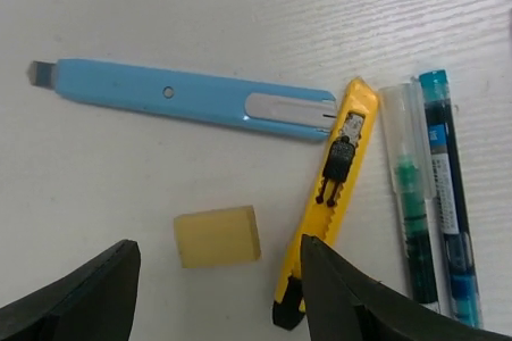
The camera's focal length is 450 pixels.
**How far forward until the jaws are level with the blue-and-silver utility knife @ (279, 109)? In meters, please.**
0.051

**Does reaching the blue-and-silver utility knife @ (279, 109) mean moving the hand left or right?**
right

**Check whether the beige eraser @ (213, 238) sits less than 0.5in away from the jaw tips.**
no

